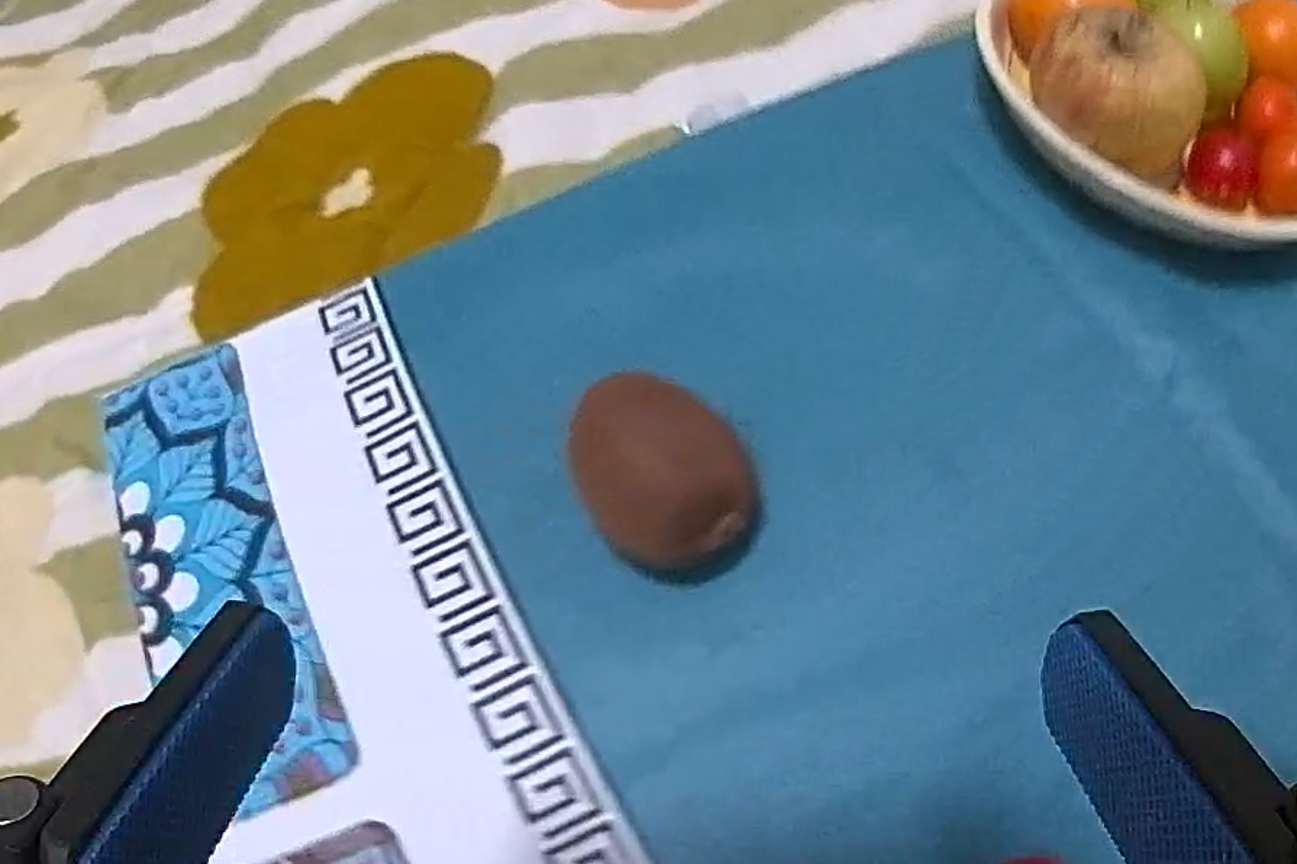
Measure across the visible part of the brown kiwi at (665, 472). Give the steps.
Physical size ≈ 5.0 cm
Edge pixels: (585, 510), (741, 437)
Apparent size = √((741 − 585)² + (510 − 437)²) = 172 px
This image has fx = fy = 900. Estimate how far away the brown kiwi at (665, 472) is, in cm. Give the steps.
Depth = focal length × physical size / apparent size = 900 × 5.0 / 172 = 26.2 cm
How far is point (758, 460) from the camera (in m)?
0.288
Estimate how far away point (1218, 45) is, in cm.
31.9
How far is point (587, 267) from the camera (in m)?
0.339
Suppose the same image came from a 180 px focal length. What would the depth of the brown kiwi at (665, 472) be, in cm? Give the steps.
Depth = focal length × physical size / apparent size = 180 × 5.0 / 172 = 5.2 cm
